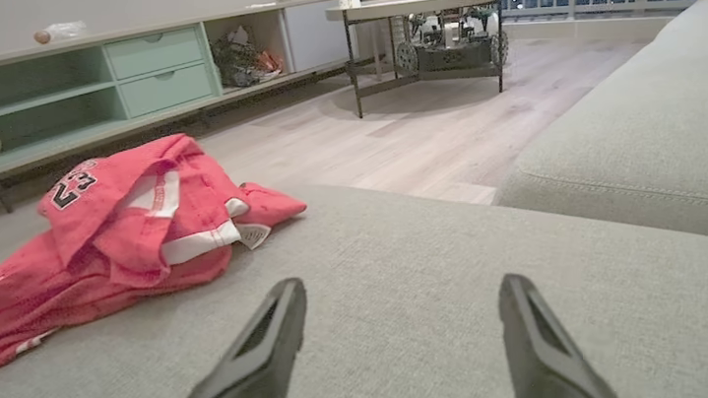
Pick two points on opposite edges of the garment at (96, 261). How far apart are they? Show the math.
Actual span ≈ 11.1 cm
Endpoints: (62, 178), (116, 311)
Apparent span = √((116 - 62)² + (311 - 178)²) = 144 px
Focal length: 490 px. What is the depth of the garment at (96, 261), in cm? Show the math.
Distance = focal length · actual span / apparent span = 490 · 11.1 / 144 = 37.8 cm
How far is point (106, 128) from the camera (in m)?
1.93
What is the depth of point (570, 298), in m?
0.29
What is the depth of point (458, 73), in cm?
264.6
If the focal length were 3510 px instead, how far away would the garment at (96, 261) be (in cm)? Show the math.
Distance = focal length · actual span / apparent span = 3510 · 11.1 / 144 = 270.6 cm
